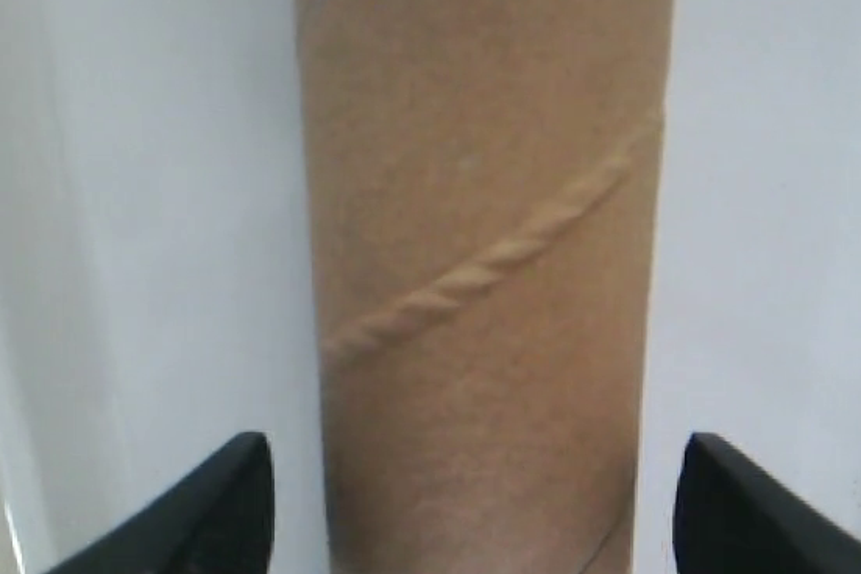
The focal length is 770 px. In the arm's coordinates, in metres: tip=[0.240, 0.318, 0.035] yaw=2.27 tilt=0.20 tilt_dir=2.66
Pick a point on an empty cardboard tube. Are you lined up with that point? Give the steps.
Empty cardboard tube: at (479, 178)
Spot straight below the gripper: (481, 488)
Gap right in the picture ≈ -0.006 m
Gap up in the picture ≈ 0.052 m
Picture right, in the arm's axes = (cos(yaw), sin(yaw)) = (cos(2.27), sin(2.27)) = (-0.644, 0.765)
Picture up, in the arm's axes = (-sin(yaw), cos(yaw)) = (-0.765, -0.644)
Move = gap right × picture right + gap up × picture up = -0.006 × (-0.644, 0.765) + 0.052 × (-0.765, -0.644) = (-0.036, -0.038) m
Goal = tip + move = (0.240, 0.318) + (-0.036, -0.038) = (0.204, 0.280) m
Length of the move = √((-0.036)² + (-0.038)²) = 0.052 m
Lined up (within 0.02 m)? 0.052 ≥ 0.02, so no
